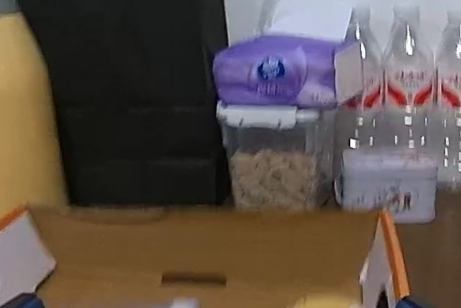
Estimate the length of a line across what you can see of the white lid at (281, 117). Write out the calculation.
Real size ≈ 11.1 cm
Opposite edges: (216, 114), (317, 119)
Apparent size = sqrt((317 - 216)^2 + (119 - 114)^2) = 101 px
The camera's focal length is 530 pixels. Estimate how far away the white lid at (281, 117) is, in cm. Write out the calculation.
Distance from the camera = focal length * real size / apparent size = 530 * 11.1 / 101 = 58.2 cm
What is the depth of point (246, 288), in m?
0.450
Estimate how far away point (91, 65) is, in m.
0.623
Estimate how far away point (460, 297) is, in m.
0.406
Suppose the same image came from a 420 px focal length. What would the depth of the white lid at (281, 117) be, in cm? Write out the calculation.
Distance from the camera = focal length * real size / apparent size = 420 * 11.1 / 101 = 46.2 cm
